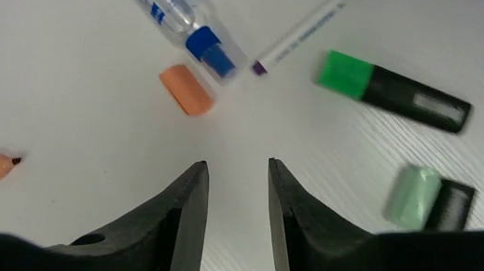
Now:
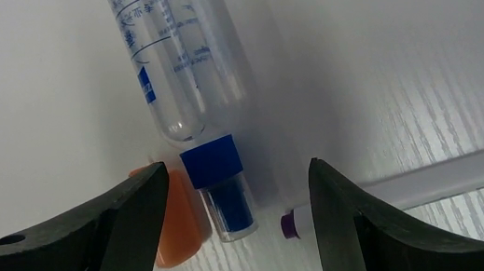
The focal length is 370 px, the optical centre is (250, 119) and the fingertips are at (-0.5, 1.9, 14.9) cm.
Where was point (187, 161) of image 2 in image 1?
[189, 43]
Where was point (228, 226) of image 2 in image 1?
[221, 75]
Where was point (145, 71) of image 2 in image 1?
[155, 4]
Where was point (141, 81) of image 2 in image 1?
[153, 11]
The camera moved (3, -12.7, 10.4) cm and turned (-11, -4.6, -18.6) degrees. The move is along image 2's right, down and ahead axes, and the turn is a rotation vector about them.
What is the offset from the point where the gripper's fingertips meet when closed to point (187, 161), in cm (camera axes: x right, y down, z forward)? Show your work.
Same point in image 1: (189, 43)
Lens distortion: small
With the camera's turn undone = (189, 43) rotated by (11, 4.6, 18.6) degrees = (257, -45)
Disparity in y = -45 - 161 = -206 px
Pixels from centre = -45 - 119 = -164 px
Depth = (focal length × move down - pixels from centre × move ahead) / disparity = (370 × (-12.7) - (-164) × 10.4) / (-206) = (-4699 - (-1705.6)) / (-206) = -2993.4 / (-206) = 14.5 cm
Right of the camera = (x - centre x) × depth / focal length = (187 - 250) × 14.5 / 370 = -2.5 cm
Down from the camera = (y - centre y) × depth / focal length = (161 - 119) × 14.5 / 370 = 1.6 cm
From the fingertips = (right, down, depth) - fingertips = (-2.5, 1.6, 14.5) - (-0.5, 1.9, 14.9) = (-2.0, -0.3, -0.4) cm
If I closed now, would that point be between the fingertips? yes
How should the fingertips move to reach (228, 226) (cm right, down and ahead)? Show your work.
Same point in image 1: (221, 75)
Lens distortion: small
With the camera's turn undone = (221, 75) rotated by (11, 4.6, 18.6) degrees = (278, -1)
Disparity in y = -1 - 226 = -227 px
Pixels from centre = -1 - 119 = -120 px
Depth = (focal length × move down - pixels from centre × move ahead) / disparity = (370 × (-12.7) - (-120) × 10.4) / (-227) = (-4699 - (-1248)) / (-227) = -3451 / (-227) = 15.2 cm
Right of the camera = (x - centre x) × depth / focal length = (228 - 250) × 15.2 / 370 = -0.9 cm
Down from the camera = (y - centre y) × depth / focal length = (226 - 119) × 15.2 / 370 = 4.4 cm
From the fingertips = (right, down, depth) - fingertips = (-0.9, 4.4, 15.2) - (-0.5, 1.9, 14.9) = (-0.4, 2.5, 0.3) cm
If I closed now, would that point be between the fingertips? no
